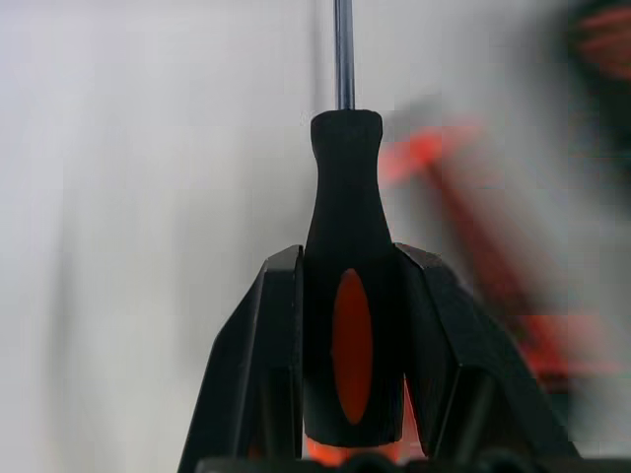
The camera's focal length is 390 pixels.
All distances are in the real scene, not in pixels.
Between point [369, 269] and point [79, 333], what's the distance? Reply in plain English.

The 3D distance between point [369, 269] and point [79, 333] comes to 10.1 cm.

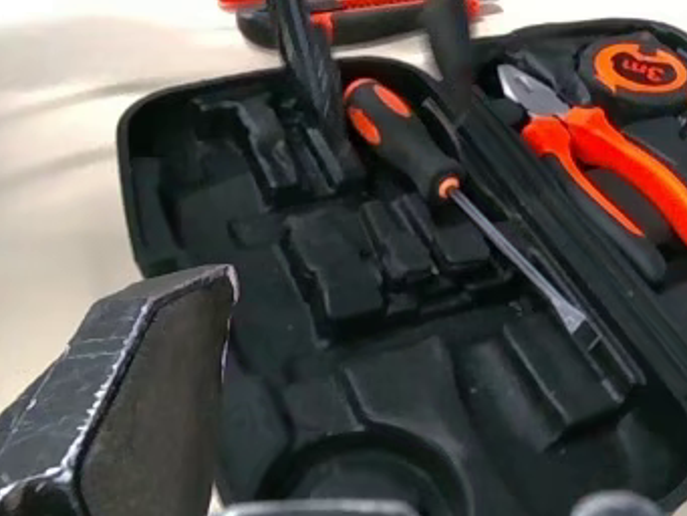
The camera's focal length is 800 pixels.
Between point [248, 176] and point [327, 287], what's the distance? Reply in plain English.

The 3D distance between point [248, 176] and point [327, 287] comes to 8.0 cm.

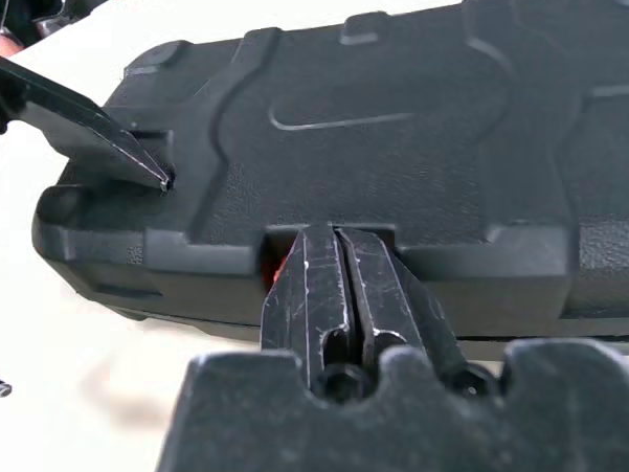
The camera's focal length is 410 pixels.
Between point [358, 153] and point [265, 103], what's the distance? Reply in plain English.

The 3D distance between point [358, 153] and point [265, 103] comes to 5.0 cm.

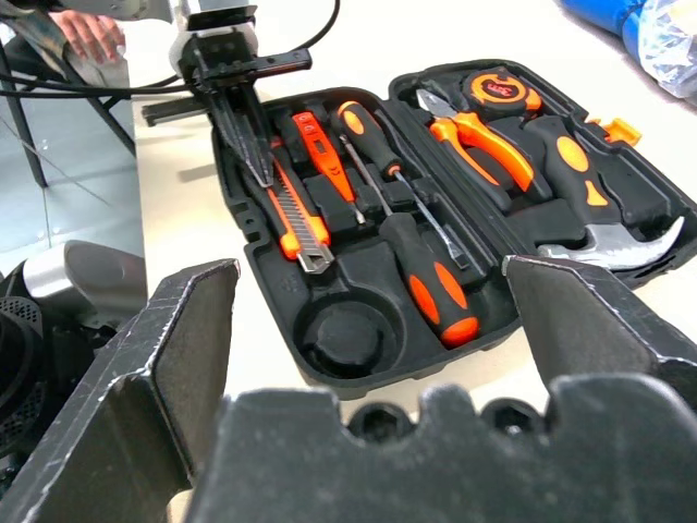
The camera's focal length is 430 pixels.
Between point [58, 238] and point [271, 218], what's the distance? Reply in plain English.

The 3D distance between point [58, 238] and point [271, 218] comes to 135.6 cm.

